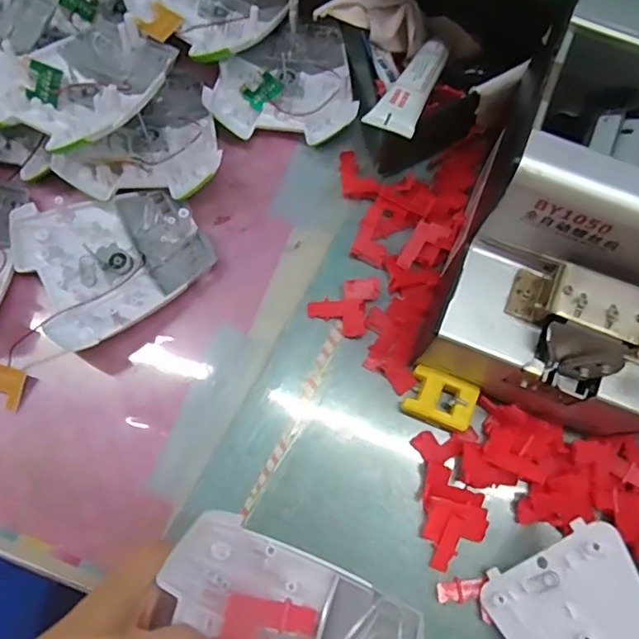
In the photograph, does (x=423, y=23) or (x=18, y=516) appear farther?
(x=423, y=23)

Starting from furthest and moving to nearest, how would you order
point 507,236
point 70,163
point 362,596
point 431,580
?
point 70,163
point 431,580
point 507,236
point 362,596

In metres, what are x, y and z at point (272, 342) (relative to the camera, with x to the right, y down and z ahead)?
(-0.030, 0.015, 0.351)

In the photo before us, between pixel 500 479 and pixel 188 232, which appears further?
pixel 188 232

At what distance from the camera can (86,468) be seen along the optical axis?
32.6 centimetres

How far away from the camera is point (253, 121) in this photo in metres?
0.378

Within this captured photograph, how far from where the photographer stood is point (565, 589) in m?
0.278

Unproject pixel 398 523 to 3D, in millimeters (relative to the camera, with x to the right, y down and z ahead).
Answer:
(47, 120, 321)

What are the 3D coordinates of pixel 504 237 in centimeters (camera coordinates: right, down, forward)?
(9.4, -4.2, 27.7)

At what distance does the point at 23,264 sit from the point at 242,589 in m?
0.243

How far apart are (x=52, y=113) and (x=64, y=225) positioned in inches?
2.63

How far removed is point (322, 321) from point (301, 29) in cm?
21.7

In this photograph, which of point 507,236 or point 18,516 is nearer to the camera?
point 507,236

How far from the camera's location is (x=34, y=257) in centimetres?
34.9

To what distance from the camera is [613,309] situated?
0.246 m

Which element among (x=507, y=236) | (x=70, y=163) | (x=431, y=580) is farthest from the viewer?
(x=70, y=163)

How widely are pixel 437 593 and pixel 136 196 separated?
1.004 feet

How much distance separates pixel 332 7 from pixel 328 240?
14.3cm

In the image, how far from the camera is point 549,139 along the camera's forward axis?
222mm

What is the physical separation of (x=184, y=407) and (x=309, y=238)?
135 mm

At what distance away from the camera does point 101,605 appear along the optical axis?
0.720 feet

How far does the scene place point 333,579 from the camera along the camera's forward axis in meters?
0.232

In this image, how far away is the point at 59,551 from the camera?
12.50 inches
